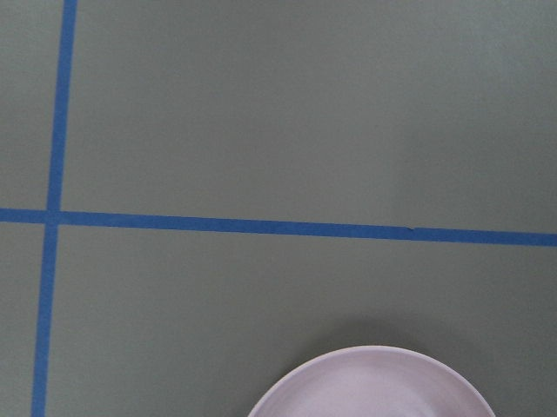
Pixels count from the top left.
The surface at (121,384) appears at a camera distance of 0.295 metres.
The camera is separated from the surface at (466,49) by 0.307 metres.
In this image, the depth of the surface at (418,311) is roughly 0.302 metres.
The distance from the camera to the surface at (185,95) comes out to 0.300 metres.
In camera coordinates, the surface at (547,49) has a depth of 0.309 metres.
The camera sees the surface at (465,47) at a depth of 0.307 metres.
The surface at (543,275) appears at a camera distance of 0.306 metres.
